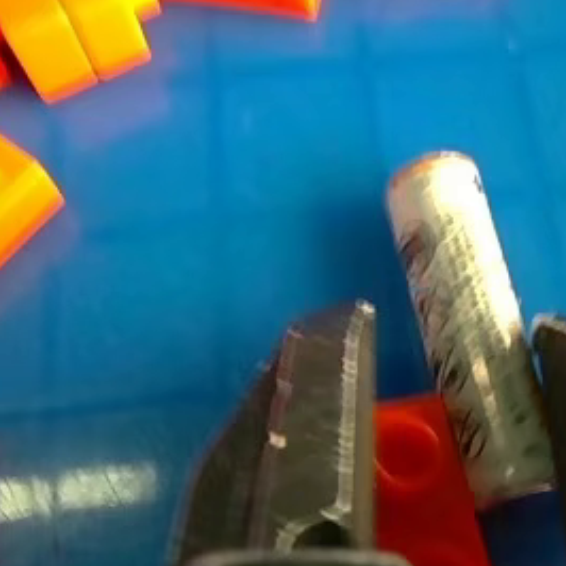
Prompt: How wide is the battery where the fingers would close on it?
Response: About 1.3 centimeters across.

Prompt: How far does the battery extend at its longest?
Response: That's around 4.6 centimeters.

Prompt: How far from the camera would you say the battery is?
Response: About 11.1 centimeters from the camera.

